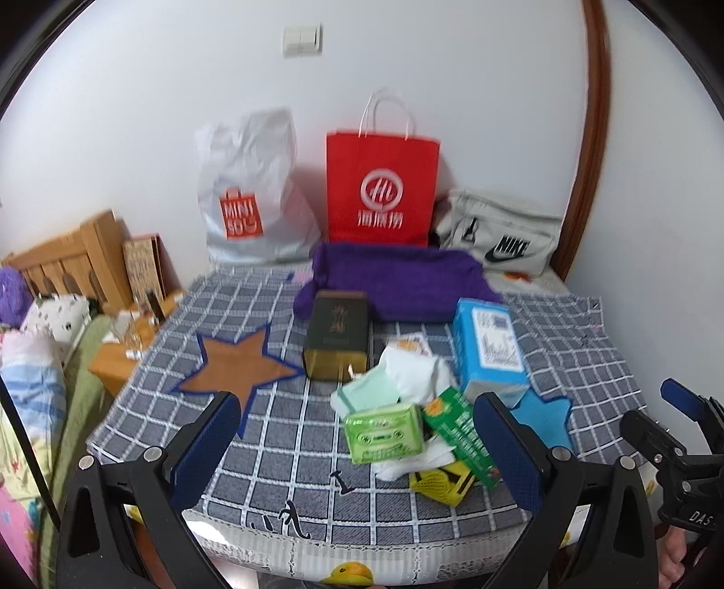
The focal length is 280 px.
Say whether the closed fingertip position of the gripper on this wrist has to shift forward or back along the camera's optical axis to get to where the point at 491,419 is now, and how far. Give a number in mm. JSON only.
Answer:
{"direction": "back", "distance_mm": 40}

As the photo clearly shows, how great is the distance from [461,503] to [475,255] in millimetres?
517

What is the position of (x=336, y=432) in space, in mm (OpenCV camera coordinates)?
(-25, 137, 303)

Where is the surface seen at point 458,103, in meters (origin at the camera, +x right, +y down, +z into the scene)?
(0.239, -0.503, 0.487)

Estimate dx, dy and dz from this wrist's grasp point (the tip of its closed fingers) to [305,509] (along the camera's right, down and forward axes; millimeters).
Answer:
(-53, 160, 97)

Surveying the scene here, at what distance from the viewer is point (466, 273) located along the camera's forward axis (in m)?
0.56

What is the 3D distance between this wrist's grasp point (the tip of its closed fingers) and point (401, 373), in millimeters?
172

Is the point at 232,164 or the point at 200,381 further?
the point at 232,164

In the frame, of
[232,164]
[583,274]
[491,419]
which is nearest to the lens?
[491,419]

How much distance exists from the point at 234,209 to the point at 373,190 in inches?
10.97

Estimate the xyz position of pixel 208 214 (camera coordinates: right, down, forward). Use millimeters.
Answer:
(-313, -210, 495)

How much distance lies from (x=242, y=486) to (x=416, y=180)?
58.6cm

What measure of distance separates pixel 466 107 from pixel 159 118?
2.594 ft

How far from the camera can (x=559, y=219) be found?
1.809 ft

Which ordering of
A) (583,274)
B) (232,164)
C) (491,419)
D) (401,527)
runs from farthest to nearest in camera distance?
(583,274), (232,164), (401,527), (491,419)

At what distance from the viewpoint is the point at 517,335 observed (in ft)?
1.44

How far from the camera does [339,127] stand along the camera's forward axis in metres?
0.54

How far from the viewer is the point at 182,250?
2.374 ft

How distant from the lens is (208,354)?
37.5 cm

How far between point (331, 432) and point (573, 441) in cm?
33.9

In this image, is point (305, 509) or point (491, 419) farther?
point (305, 509)

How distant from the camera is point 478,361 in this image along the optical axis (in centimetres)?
32.6

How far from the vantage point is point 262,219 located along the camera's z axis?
482 millimetres

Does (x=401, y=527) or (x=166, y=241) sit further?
(x=166, y=241)

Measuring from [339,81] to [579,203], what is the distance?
741 millimetres

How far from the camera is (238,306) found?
0.47 m

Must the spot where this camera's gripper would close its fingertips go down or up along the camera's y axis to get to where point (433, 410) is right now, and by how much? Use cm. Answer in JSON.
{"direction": "down", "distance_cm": 6.7}
